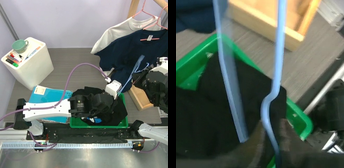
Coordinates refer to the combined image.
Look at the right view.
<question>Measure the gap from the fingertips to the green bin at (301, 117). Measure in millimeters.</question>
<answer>approx 236 mm</answer>
